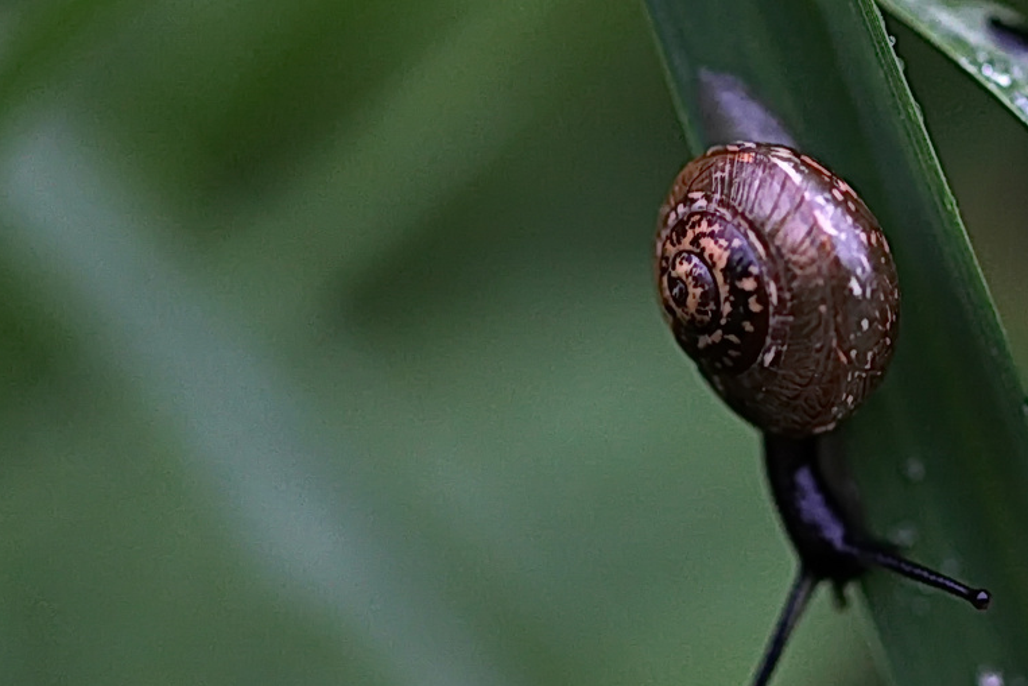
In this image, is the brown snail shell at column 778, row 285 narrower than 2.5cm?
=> Yes
